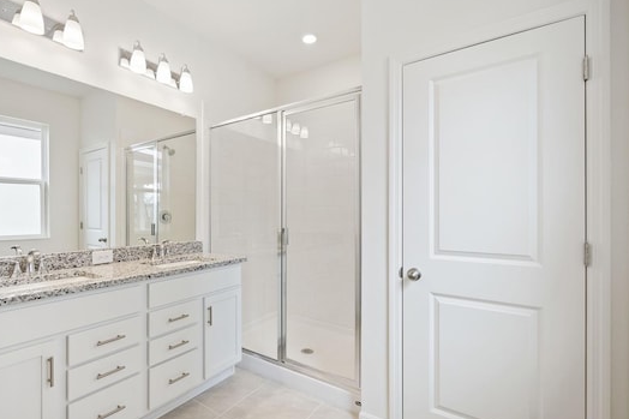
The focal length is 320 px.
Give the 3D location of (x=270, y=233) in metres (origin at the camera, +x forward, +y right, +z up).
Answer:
(2.59, -0.37, -0.20)

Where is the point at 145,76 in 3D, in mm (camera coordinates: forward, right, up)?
(2188, -1210, 951)

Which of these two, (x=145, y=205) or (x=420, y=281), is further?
(x=145, y=205)

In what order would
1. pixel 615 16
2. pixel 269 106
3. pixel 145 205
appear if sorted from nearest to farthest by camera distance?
pixel 615 16, pixel 145 205, pixel 269 106

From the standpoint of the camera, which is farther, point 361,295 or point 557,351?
point 361,295

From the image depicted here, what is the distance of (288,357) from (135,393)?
44.6 inches

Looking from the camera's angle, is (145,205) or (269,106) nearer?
(145,205)

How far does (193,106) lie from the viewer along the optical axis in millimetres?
2547

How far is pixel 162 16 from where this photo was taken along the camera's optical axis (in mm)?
2329

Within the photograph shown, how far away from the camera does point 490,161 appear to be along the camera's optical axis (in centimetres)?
151

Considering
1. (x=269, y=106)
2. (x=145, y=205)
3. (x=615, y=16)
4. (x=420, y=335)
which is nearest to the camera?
(x=615, y=16)

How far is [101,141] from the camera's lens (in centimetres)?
195

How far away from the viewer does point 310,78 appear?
3335 millimetres

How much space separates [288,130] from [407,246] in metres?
1.32

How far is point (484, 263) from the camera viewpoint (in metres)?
1.52

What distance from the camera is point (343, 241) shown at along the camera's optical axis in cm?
231

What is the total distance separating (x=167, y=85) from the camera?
7.70 ft

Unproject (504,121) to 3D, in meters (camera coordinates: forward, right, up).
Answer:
(1.48, 0.84, 0.39)

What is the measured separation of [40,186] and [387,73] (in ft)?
6.65

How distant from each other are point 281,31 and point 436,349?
2.56 metres

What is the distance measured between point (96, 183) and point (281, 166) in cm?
128

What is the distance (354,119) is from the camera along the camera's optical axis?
7.13ft

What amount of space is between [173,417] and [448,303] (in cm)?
171
